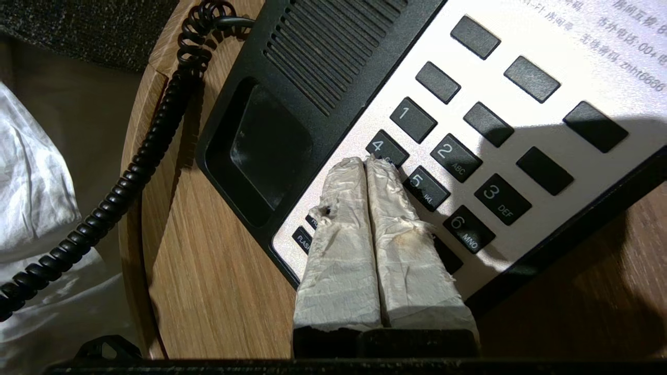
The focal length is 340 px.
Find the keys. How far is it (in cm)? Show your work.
Position in the image: (456, 154)
Endpoints: (439, 143), (472, 173)
Span in the image = sqrt((472 - 439)^2 + (173 - 143)^2) = 45 px
Physical span: about 1.5 cm
Depth = focal length * physical span / span in the image = 340 * 1.5 / 45 = 11.3 cm
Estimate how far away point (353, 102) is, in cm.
13.1
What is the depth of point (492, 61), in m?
0.11
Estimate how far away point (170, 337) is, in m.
0.24
